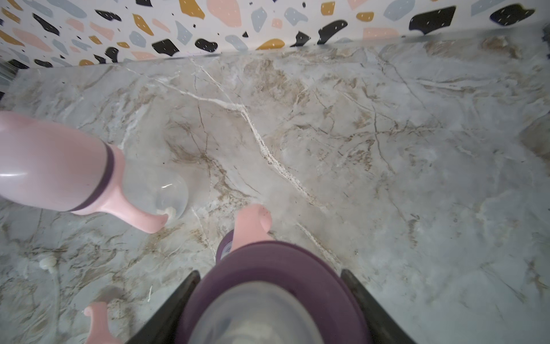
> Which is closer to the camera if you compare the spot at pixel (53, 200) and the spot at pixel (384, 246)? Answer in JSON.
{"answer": "spot at pixel (53, 200)"}
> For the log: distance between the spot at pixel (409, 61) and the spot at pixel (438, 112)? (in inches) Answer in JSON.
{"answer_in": 4}
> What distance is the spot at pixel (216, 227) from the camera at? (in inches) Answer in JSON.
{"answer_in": 11}
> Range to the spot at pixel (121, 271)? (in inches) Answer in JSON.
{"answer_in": 11}
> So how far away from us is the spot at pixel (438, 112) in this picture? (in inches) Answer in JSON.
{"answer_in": 10}
